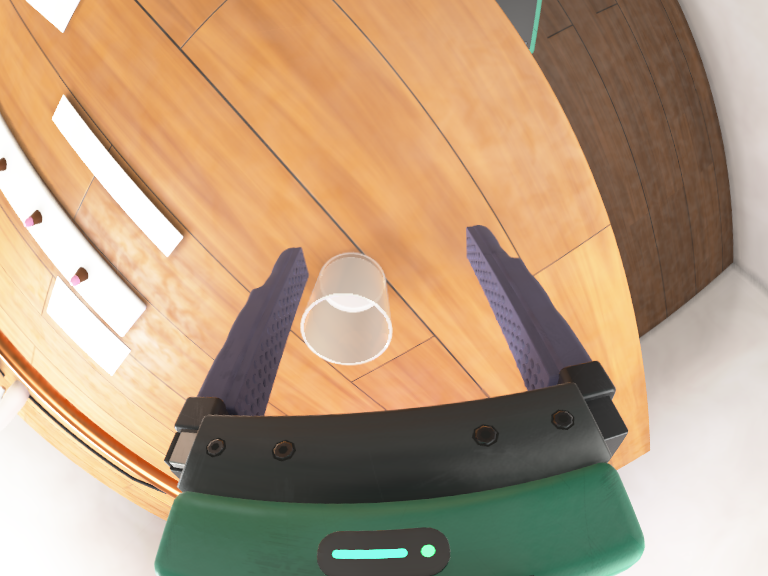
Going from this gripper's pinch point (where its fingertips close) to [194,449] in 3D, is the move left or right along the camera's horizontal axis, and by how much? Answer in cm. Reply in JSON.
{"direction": "left", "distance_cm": 3.9}

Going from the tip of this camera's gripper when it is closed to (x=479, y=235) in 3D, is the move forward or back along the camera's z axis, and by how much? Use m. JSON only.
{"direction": "back", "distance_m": 0.018}

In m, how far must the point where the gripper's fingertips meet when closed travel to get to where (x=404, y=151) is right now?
0.181

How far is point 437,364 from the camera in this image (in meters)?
0.453

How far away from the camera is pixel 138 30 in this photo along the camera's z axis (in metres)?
0.218

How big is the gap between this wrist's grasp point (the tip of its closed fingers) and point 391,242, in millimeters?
194

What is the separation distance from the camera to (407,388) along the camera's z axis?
478 mm

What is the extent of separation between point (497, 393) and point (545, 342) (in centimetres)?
45.2

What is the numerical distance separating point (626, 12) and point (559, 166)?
3.697 ft

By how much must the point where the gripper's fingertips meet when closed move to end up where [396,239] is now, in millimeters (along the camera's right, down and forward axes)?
(13, -33, 190)

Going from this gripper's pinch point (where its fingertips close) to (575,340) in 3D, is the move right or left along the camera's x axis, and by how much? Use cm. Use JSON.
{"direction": "right", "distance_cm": 5.3}

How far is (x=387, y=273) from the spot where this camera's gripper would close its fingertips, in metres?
0.211

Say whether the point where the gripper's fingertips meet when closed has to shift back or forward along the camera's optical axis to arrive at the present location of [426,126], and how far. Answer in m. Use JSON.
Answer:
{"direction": "forward", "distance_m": 0.128}

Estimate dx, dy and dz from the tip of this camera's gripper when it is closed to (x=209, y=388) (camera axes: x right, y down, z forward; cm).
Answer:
(-5.0, 4.7, -8.2)

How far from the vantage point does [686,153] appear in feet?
3.081

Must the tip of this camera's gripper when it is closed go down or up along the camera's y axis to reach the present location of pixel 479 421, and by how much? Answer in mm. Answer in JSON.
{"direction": "down", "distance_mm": 43}

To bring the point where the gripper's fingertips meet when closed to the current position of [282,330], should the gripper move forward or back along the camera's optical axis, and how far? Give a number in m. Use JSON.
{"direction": "back", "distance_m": 0.043}

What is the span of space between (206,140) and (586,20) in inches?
47.40

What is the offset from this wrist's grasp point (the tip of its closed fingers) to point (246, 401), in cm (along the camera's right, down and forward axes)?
(-3.9, 5.0, -8.0)

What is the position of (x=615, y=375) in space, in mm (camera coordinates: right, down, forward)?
(407, 154, 489)
